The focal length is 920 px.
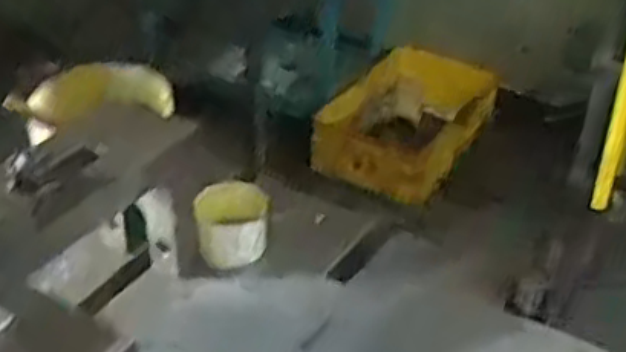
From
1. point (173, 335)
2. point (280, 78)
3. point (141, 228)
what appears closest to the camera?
point (173, 335)

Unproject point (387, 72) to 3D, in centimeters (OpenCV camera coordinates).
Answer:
(20.4, -28.2, 254.7)

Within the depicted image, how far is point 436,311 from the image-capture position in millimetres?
754

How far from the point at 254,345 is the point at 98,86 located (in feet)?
0.940

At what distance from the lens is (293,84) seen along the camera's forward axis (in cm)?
246.1

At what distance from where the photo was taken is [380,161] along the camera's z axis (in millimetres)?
2529

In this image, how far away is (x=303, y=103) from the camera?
2479 millimetres

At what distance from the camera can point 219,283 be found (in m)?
0.789

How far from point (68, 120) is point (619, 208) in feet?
1.712

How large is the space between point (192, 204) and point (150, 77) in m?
0.132

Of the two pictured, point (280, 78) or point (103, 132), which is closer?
point (103, 132)

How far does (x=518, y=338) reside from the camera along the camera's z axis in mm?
755

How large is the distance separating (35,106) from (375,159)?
5.809ft

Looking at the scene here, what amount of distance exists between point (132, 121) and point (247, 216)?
13.4cm

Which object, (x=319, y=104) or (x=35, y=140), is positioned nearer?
(x=35, y=140)

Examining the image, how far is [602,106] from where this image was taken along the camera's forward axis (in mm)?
869

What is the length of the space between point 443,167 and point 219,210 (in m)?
1.824

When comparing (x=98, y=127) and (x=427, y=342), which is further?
(x=98, y=127)

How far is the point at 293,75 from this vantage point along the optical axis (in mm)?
2398

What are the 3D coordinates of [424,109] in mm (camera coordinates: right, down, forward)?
(314, -188, 2629)

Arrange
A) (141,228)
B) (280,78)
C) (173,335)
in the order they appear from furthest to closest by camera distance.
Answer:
1. (280,78)
2. (141,228)
3. (173,335)

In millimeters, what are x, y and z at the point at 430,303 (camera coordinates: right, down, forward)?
(96, 104, 756)

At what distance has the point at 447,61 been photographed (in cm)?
254.0
